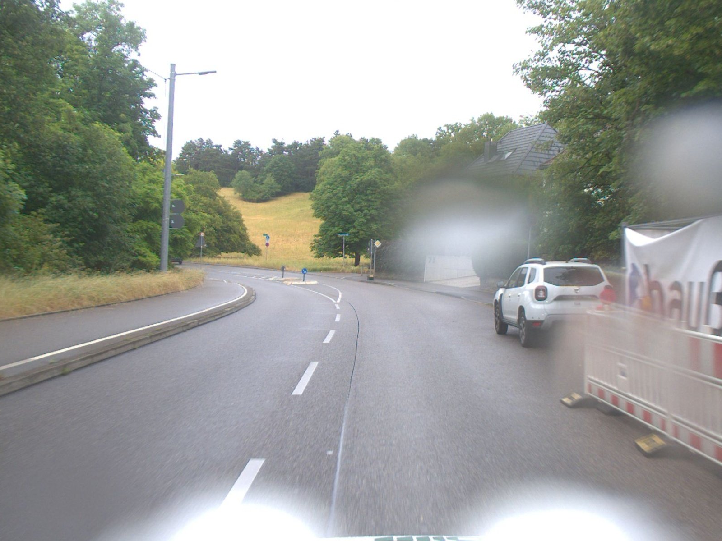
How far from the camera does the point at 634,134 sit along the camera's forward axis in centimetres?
1401

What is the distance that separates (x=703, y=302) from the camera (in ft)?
19.3

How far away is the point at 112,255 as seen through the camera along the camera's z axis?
29.1 meters

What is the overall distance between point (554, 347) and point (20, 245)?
16.0m

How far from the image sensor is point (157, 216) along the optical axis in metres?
35.5

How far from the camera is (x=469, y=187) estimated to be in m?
58.3

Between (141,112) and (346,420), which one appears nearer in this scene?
(346,420)

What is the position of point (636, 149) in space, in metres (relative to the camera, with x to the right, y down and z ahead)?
(5.53, -2.31, 14.37)

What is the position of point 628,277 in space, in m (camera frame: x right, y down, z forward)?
(2.94, 0.07, 7.90)

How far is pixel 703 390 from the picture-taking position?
5.65 meters

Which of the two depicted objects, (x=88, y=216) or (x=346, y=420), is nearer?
(x=346, y=420)

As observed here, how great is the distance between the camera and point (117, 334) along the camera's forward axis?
46.0ft

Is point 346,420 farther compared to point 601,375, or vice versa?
point 601,375

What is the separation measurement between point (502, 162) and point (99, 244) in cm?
3556

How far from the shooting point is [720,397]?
5353 millimetres

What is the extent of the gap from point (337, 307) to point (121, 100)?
2808 cm

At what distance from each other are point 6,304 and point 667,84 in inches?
547

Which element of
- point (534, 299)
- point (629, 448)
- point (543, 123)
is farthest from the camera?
point (543, 123)

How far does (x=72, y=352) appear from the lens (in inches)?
449

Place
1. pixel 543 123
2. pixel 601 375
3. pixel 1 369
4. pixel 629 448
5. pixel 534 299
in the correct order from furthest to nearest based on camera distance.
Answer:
pixel 543 123 > pixel 534 299 > pixel 1 369 > pixel 601 375 > pixel 629 448

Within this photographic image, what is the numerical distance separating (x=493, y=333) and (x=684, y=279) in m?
10.3

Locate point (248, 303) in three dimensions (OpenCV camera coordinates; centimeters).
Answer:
(-423, 118, 2782)

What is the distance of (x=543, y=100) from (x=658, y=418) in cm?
1366
